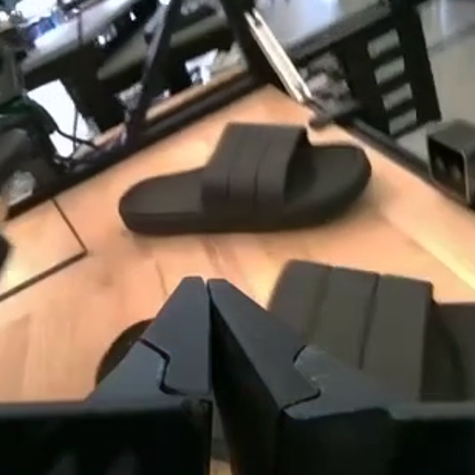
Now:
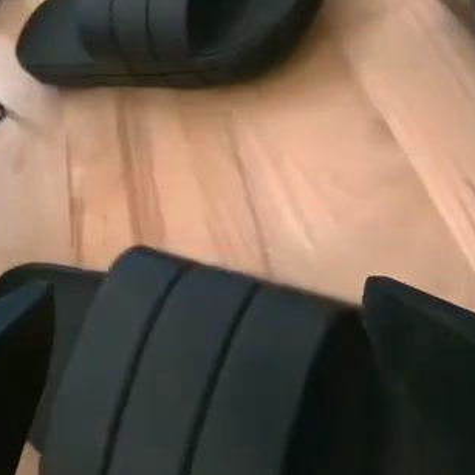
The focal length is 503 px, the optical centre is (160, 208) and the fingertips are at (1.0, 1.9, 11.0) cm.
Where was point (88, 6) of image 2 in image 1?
[212, 175]
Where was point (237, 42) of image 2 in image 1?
[315, 199]
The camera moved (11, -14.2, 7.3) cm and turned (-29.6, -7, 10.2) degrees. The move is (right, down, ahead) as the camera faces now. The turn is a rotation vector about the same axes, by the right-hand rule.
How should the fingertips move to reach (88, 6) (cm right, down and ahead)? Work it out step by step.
Match in image 1: (212, 175)
Lens distortion: small
With the camera's turn undone = (212, 175) rotated by (29.6, 7, -10.2) degrees = (258, -145)
Disparity in x = 258 - 88 = 170 px
Pixels from centre = 258 - 160 = 98 px
Depth = (focal length * move right - pixels from centre * move ahead) / disparity = (503 * 11 - 98 * 7.3) / 170 = (5533 - 715.4) / 170 = 4817.6 / 170 = 28.3 cm
Right of the camera = (x - centre x) * depth / focal length = (88 - 160) * 28.3 / 503 = -4.1 cm
Down from the camera = (y - centre y) * depth / focal length = (6 - 208) * 28.3 / 503 = -11.4 cm
From the fingertips = (right, down, depth) - fingertips = (-4.1, -11.4, 28.3) - (1.0, 1.9, 11.0) = (-5.1, -13.3, 17.3) cm
Between the fingers? no
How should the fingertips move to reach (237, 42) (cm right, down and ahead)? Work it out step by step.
Match in image 1: (315, 199)
Lens distortion: small
With the camera's turn undone = (315, 199) rotated by (29.6, 7, -10.2) degrees = (390, -141)
Disparity in y = -141 - 42 = -183 px
Pixels from centre = -141 - 208 = -349 px
Depth = (focal length * move down - pixels from centre * move ahead) / disparity = (503 * (-14.2) - (-349) * 7.3) / (-183) = (-7142.6 - (-2547.7)) / (-183) = -4594.9 / (-183) = 25.1 cm
Right of the camera = (x - centre x) * depth / focal length = (237 - 160) * 25.1 / 503 = 3.8 cm
Down from the camera = (y - centre y) * depth / focal length = (42 - 208) * 25.1 / 503 = -8.3 cm
From the fingertips = (right, down, depth) - fingertips = (3.8, -8.3, 25.1) - (1.0, 1.9, 11.0) = (2.8, -10.2, 14.1) cm
Between the fingers? no
